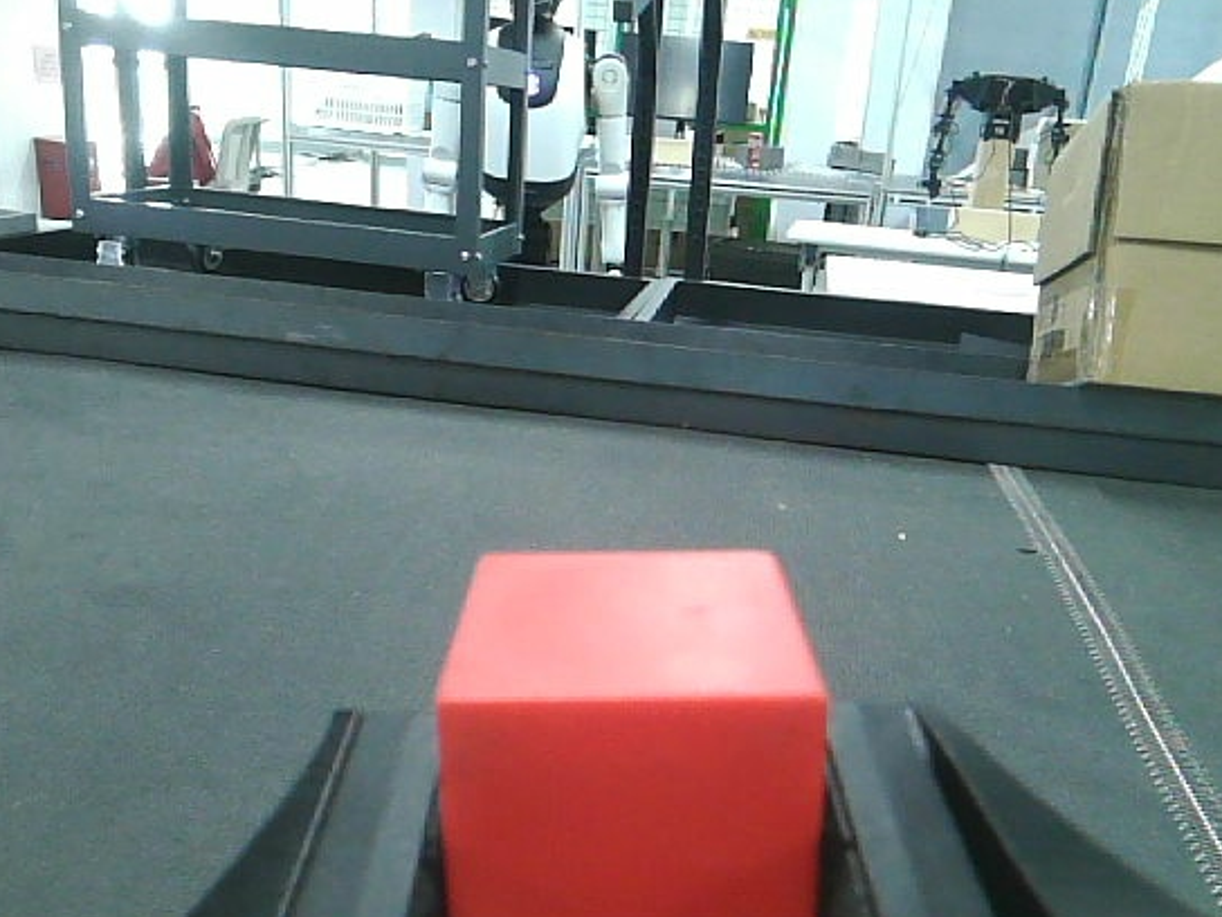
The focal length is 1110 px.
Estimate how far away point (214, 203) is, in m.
1.999
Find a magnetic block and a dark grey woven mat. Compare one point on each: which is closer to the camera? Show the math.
Magnetic block: at (634, 810), depth ≈ 9.4 cm
Dark grey woven mat: at (171, 540), depth ≈ 70.9 cm
Comparison: 9.4 < 70.9
Closer to the camera: magnetic block
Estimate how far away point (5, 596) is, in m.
0.623
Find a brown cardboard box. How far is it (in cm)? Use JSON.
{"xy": [1182, 228], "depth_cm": 88.8}
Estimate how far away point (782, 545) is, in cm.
77.2
